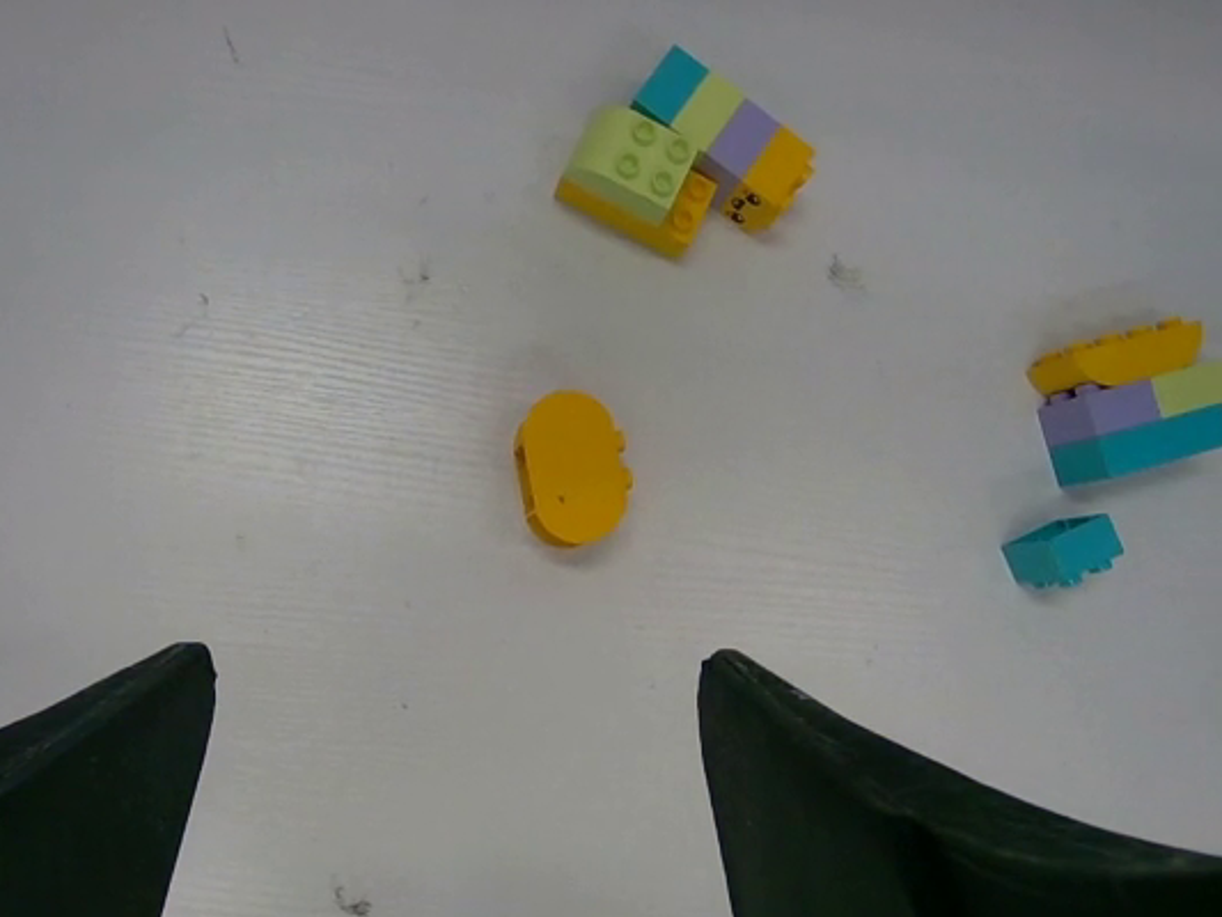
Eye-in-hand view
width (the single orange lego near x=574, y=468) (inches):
1.7
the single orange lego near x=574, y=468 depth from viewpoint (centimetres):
36.4
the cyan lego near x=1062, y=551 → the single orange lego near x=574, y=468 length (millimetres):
215
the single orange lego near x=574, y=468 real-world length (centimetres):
6.3
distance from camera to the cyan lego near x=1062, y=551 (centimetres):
38.1
